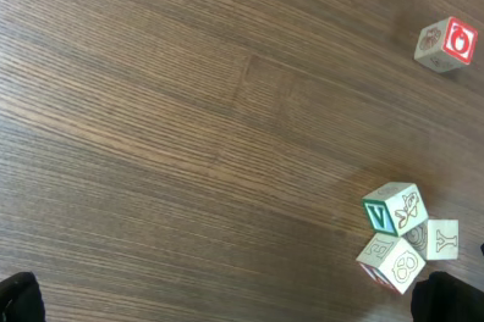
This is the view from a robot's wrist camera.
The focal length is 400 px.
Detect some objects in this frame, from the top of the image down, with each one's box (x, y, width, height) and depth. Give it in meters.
- wooden alphabet block: [414, 17, 64, 55], 0.304 m
- wooden alphabet block: [362, 182, 66, 55], 0.283 m
- wooden alphabet block: [405, 220, 55, 41], 0.294 m
- wooden alphabet block: [357, 233, 68, 61], 0.280 m

